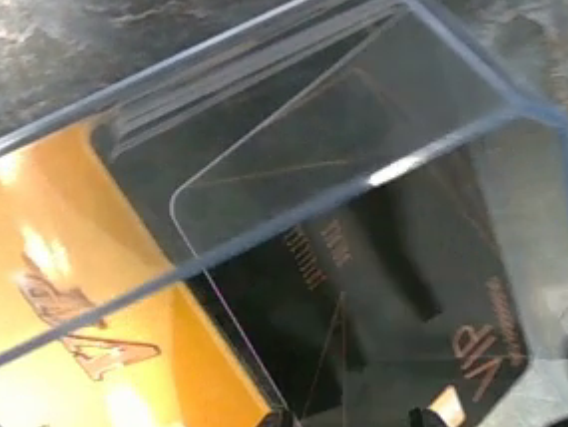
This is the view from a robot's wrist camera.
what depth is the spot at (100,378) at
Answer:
18.4 cm
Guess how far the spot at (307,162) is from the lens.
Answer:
13.0 cm
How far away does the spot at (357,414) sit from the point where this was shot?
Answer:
13.9 cm
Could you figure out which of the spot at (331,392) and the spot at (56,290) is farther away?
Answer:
The spot at (56,290)
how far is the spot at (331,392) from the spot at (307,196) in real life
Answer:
3.4 cm
